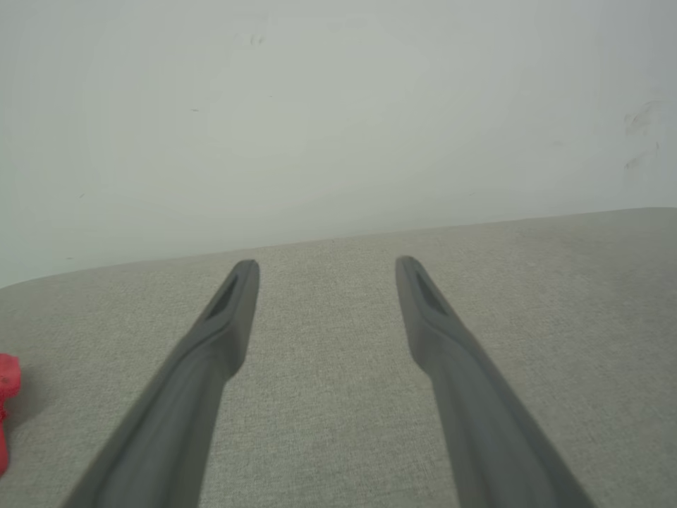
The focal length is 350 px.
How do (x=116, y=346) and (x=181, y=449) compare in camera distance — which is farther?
(x=116, y=346)

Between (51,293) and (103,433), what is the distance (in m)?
0.25

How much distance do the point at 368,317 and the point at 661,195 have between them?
33.98 inches

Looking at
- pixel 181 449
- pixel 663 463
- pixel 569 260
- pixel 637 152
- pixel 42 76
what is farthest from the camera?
pixel 637 152

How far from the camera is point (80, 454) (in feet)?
0.71

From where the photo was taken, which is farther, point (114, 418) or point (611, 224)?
point (611, 224)

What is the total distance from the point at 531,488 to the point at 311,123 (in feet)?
1.88

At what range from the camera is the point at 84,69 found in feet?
1.56

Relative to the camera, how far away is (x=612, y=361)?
25.7 cm

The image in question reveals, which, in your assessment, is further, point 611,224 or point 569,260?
point 611,224

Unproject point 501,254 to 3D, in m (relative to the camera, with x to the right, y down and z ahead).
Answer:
(0.192, 0.000, 0.404)

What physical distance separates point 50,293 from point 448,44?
25.74 inches

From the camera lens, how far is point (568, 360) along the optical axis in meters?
0.26

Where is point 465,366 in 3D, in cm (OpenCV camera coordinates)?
(2.5, 2.2, 6.8)

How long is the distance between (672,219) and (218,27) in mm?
734

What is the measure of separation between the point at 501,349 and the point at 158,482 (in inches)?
10.73

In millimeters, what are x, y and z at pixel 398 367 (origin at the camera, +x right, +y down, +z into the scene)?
(45, 86, 263)

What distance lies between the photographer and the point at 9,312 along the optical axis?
364 mm

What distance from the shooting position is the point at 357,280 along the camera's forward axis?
368 millimetres

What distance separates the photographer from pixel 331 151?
1.926 ft

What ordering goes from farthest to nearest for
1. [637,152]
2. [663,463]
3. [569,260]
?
[637,152], [569,260], [663,463]

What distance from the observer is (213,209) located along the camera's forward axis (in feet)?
1.98

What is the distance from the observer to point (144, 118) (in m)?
0.52
